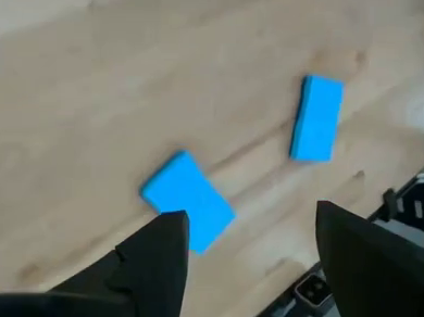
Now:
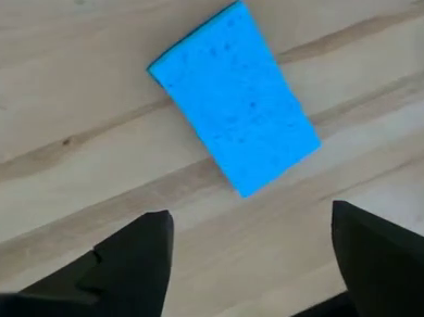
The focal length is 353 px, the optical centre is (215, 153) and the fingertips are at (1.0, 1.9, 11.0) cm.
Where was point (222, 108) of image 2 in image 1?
[182, 205]
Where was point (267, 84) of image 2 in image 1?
[203, 187]
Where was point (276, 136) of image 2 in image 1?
[212, 214]
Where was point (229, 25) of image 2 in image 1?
[181, 162]
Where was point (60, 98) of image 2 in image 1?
[88, 217]
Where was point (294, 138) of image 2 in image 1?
[221, 214]
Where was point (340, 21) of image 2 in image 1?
[233, 147]
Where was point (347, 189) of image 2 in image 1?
[254, 238]
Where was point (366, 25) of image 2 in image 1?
[247, 147]
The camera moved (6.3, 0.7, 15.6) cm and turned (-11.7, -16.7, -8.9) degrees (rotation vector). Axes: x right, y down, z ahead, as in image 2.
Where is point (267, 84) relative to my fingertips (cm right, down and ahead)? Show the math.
Match in image 1: (203, 187)
Lens distortion: small
With the camera's turn undone = (203, 187) rotated by (11.7, 16.7, 8.9) degrees = (308, 120)
Disparity in x = 308 - 267 = 41 px
Pixels from centre = 308 - 215 = 93 px
Depth = (focal length · move right - pixels from centre · move ahead) / disparity = (353 · 6.3 - 93 · 15.6) / 41 = (2223.9 - 1450.8) / 41 = 773.1 / 41 = 18.9 cm
Right of the camera = (x - centre x) · depth / focal length = (267 - 215) · 18.9 / 353 = 2.8 cm
Down from the camera = (y - centre y) · depth / focal length = (84 - 153) · 18.9 / 353 = -3.7 cm
From the fingertips = (right, down, depth) - fingertips = (2.8, -3.7, 18.9) - (1.0, 1.9, 11.0) = (1.8, -5.6, 7.9) cm
Between the fingers? no
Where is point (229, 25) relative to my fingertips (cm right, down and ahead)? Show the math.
Match in image 1: (181, 162)
Lens distortion: small
With the camera's turn undone = (181, 162) rotated by (11.7, 16.7, 8.9) degrees = (290, 91)
Disparity in y = 91 - 25 = 66 px
Pixels from centre = 91 - 153 = -62 px
Depth = (focal length · move down - pixels from centre · move ahead) / disparity = (353 · 0.7 - (-62) · 15.6) / 66 = (247.1 - (-967.2)) / 66 = 1214.3 / 66 = 18.4 cm
Right of the camera = (x - centre x) · depth / focal length = (229 - 215) · 18.4 / 353 = 0.7 cm
Down from the camera = (y - centre y) · depth / focal length = (25 - 153) · 18.4 / 353 = -6.7 cm
From the fingertips = (right, down, depth) - fingertips = (0.7, -6.7, 18.4) - (1.0, 1.9, 11.0) = (-0.3, -8.6, 7.4) cm
Between the fingers? no
